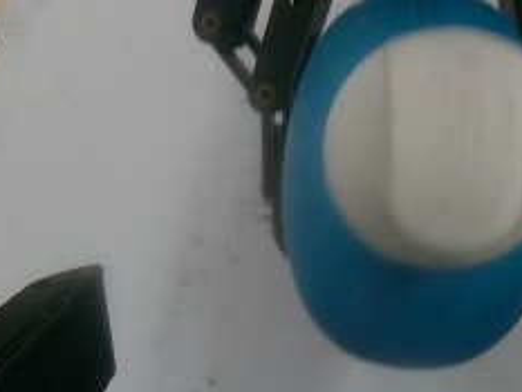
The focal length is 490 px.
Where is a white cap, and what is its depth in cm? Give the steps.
Location: (446, 135)
Edges: (448, 30), (448, 265)
Size in the image = 265 - 30 = 235 px
Real size: about 3.1 cm
Depth = focal length * real size / size in the image = 490 * 3.1 / 235 = 6.5 cm
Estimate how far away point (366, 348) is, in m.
0.092
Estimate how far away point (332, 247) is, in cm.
8.0
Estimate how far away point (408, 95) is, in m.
0.062
